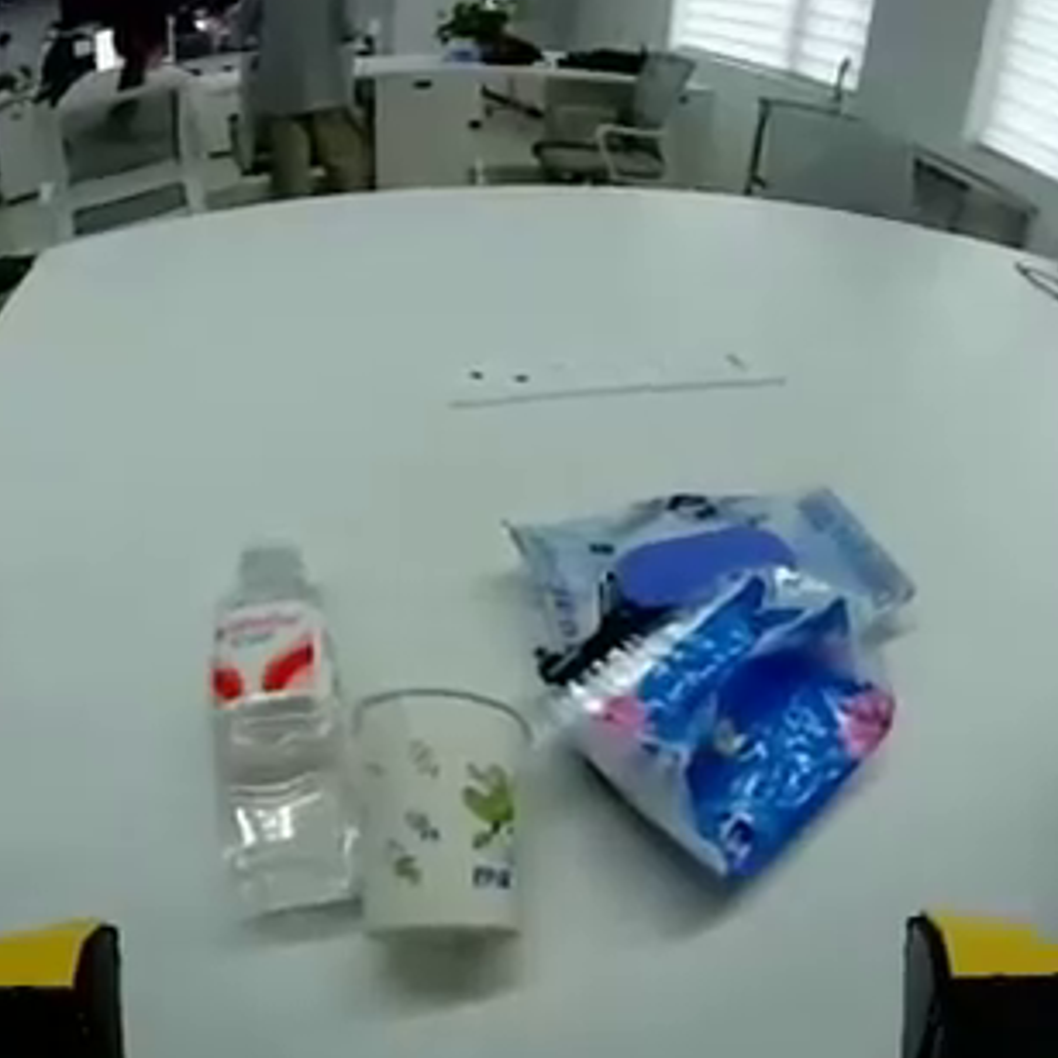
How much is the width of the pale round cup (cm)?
5.1 cm
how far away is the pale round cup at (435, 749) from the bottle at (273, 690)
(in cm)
6.9 cm
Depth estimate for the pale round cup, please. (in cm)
24.2 cm
